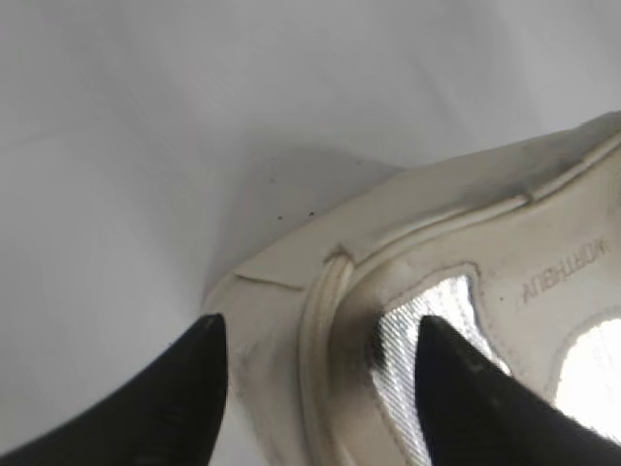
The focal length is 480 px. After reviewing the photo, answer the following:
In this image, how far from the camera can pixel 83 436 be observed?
6.8 cm

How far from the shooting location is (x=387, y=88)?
0.306 meters

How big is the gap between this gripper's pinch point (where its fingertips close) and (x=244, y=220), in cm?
14.9

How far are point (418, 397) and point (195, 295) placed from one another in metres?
0.155

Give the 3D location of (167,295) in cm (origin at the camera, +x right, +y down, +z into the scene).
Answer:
(-7.2, 3.9, 24.0)

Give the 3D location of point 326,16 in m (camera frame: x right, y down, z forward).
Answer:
(0.010, -0.124, 0.296)

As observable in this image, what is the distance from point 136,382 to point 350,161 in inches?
8.72

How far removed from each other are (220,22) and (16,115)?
0.115 metres

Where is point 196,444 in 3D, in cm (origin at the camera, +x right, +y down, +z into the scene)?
(-2.2, 4.4, 9.4)

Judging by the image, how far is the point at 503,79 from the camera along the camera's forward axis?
346 mm

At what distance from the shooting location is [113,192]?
0.775ft

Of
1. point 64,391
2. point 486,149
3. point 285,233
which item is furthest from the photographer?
point 486,149

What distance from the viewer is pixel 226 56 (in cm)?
26.8

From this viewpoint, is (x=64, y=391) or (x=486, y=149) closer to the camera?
(x=64, y=391)

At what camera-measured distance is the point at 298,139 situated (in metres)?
0.278

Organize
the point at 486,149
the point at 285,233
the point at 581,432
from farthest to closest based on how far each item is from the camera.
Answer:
the point at 486,149 > the point at 285,233 > the point at 581,432

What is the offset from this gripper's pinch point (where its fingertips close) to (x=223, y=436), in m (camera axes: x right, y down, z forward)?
(-0.046, 0.075, 0.122)

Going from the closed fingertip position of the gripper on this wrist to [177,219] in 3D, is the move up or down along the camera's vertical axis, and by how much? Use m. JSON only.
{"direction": "up", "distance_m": 0.034}

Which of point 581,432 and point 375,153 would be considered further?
point 375,153

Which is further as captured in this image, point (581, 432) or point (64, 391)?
point (64, 391)

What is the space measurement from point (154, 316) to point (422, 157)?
0.189 meters

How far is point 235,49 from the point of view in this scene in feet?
0.887

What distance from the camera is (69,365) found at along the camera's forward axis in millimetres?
220

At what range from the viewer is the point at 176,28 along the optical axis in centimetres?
25.9

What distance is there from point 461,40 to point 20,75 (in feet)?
0.888

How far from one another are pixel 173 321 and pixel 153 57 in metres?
0.137

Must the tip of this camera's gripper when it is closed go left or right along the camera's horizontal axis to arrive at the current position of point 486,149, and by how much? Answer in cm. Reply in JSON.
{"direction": "right", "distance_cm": 11.1}
